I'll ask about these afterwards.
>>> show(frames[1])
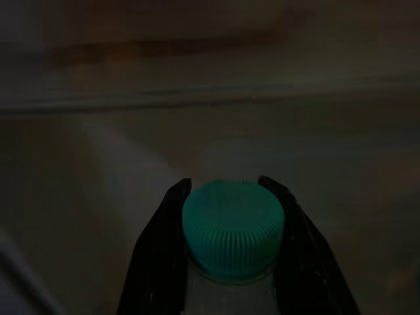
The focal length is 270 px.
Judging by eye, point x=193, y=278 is 7 centimeters from the camera.
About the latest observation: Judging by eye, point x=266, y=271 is 7 centimeters from the camera.
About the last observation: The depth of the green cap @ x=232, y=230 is 6 centimeters.
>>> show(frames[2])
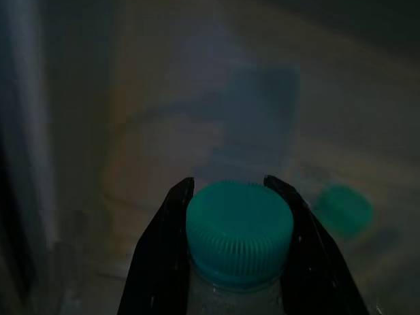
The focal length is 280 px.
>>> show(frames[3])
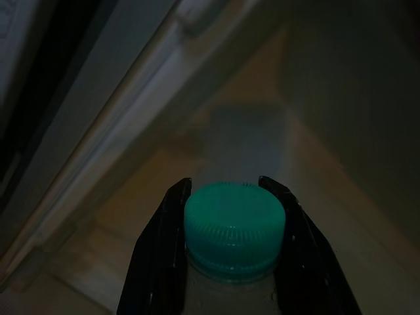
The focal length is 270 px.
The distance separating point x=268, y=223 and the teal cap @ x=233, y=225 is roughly 1 centimeter.
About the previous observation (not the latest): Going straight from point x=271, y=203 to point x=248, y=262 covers 2 centimeters.
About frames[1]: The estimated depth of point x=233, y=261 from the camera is 7 centimeters.
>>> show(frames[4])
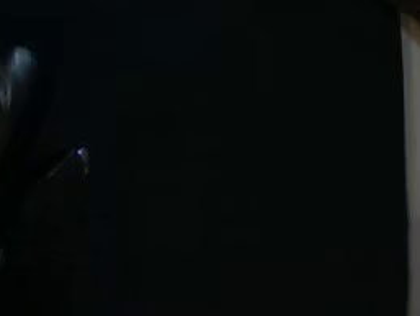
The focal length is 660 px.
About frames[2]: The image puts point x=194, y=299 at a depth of 7 centimeters.
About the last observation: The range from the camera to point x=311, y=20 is 61 centimeters.
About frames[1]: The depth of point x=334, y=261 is 7 centimeters.
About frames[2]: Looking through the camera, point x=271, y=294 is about 8 centimeters away.
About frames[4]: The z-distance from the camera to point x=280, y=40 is 60 centimeters.
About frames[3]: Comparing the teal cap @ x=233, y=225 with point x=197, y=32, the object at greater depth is point x=197, y=32.
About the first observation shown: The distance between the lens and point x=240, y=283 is 7 centimeters.
